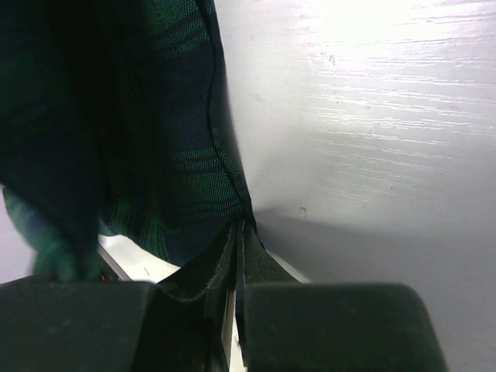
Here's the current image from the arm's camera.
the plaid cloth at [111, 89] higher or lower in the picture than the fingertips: higher
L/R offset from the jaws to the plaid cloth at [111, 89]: 0.067 metres to the left
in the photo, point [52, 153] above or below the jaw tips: above
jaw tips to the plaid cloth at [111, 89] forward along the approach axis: 0.060 metres
